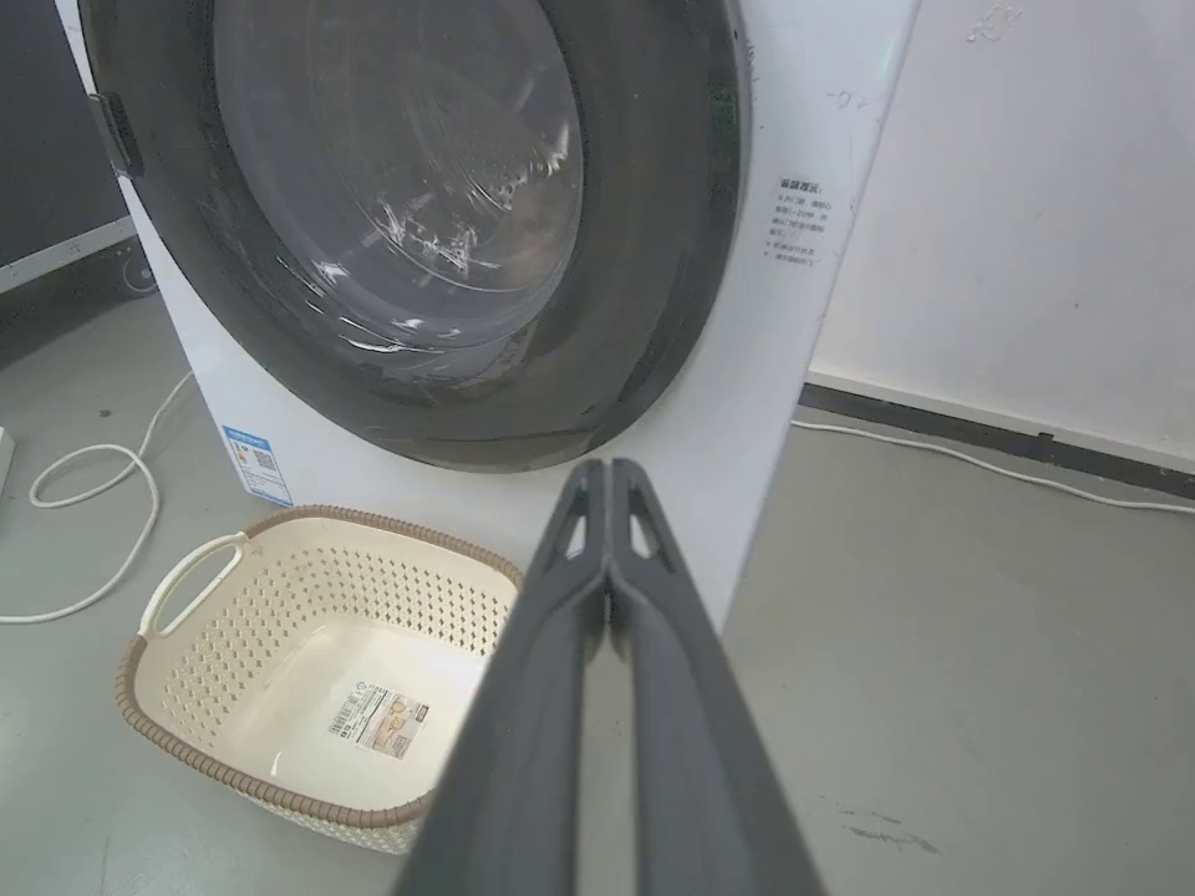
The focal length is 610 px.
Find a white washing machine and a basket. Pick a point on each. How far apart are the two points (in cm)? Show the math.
White washing machine: pixel (493, 203), depth ≈ 44.3 cm
Basket: pixel (300, 686), depth ≈ 60.1 cm
Difference in the image plane ≈ 47.2 cm
Depth difference = 60.1 - 44.3 = 15.8 cm
Distance = sqrt(difference in the image plane^2 + depth difference^2) = sqrt(47.2^2 + 15.8^2) = 49.8 cm
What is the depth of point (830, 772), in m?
0.565
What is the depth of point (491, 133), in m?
0.412
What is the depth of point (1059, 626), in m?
0.693
